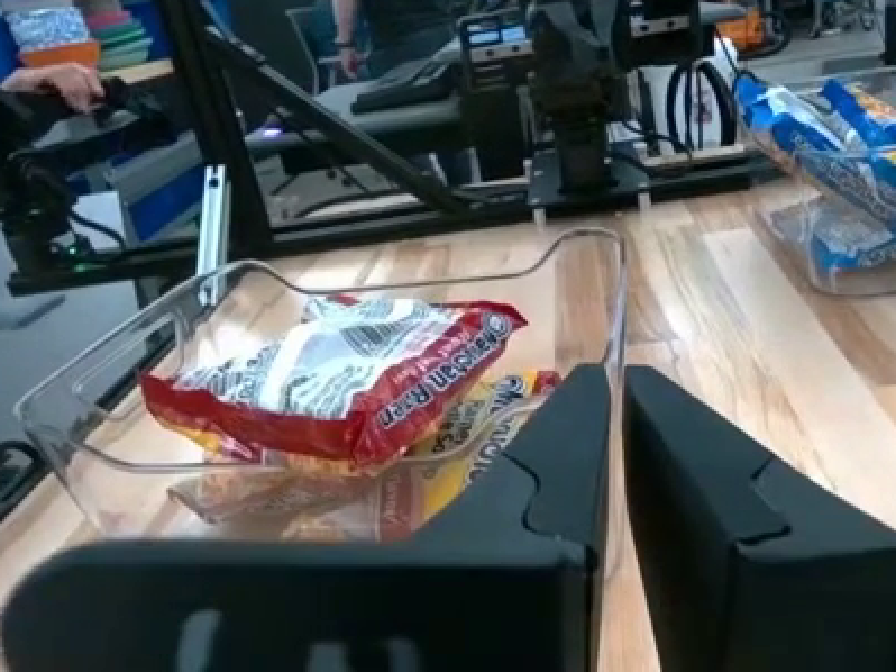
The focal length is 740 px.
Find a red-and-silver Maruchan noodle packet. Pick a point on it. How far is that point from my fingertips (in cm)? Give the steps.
Where the fingertips would meet: pixel (614, 402), depth ≈ 10.9 cm
Red-and-silver Maruchan noodle packet: pixel (320, 403), depth ≈ 25.6 cm
Forward = object depth − fingertip depth = 25.6 − 10.9 = 14.7 cm
Right of the fingertips ≈ -8.9 cm
Down from the fingertips ≈ 2.6 cm
Total distance = √(forward² + right² + down²) = √(14.7² + (-8.9)² + 2.6²) = 17.4 cm
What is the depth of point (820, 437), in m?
0.362
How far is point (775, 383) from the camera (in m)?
0.413
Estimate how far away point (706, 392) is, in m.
0.416
